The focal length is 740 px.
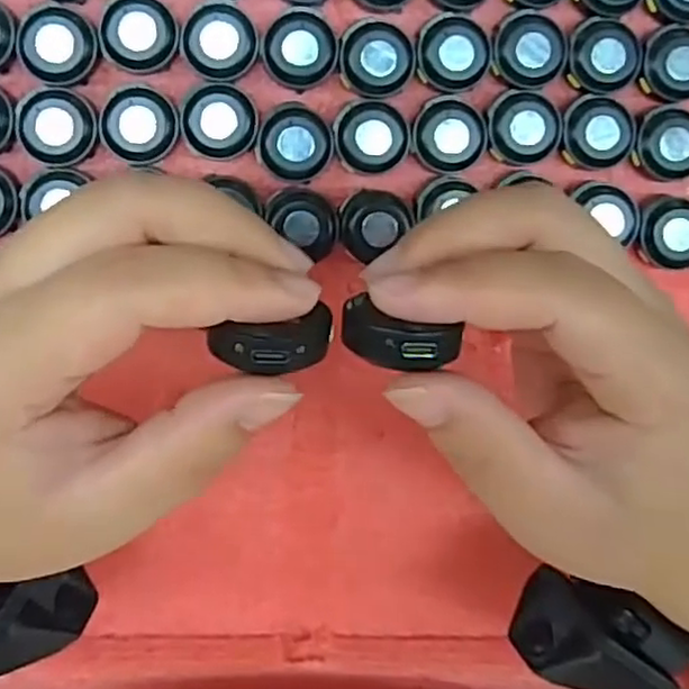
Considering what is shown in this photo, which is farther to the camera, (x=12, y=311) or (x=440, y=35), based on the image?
(x=440, y=35)

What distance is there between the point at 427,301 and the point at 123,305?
0.223 ft

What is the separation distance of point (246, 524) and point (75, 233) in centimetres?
18.5

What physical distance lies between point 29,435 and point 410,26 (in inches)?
8.26

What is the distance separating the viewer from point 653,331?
0.177m

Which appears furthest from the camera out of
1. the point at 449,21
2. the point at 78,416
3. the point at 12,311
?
the point at 449,21

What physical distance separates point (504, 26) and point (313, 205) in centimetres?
10.3

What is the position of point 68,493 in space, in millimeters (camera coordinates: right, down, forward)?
(-62, 32, 173)

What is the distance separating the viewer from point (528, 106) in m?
0.283

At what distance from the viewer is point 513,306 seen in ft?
0.558

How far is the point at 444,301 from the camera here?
0.566 ft

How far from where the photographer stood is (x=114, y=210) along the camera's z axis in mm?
163

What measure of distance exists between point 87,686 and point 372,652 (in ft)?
0.363

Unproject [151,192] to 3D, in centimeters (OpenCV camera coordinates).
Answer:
(-4.4, -3.4, 16.3)

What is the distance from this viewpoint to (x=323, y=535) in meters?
0.324

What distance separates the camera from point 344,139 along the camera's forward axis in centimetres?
27.9

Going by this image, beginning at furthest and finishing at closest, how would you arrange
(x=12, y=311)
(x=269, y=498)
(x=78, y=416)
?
(x=269, y=498), (x=78, y=416), (x=12, y=311)

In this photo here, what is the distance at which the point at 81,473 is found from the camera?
174mm

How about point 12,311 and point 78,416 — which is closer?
point 12,311

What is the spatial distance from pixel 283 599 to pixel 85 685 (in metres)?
0.080

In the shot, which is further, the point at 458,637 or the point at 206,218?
the point at 458,637

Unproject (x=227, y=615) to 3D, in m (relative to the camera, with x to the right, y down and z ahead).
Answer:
(-0.048, 0.107, 0.327)

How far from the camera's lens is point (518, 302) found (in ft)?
0.557
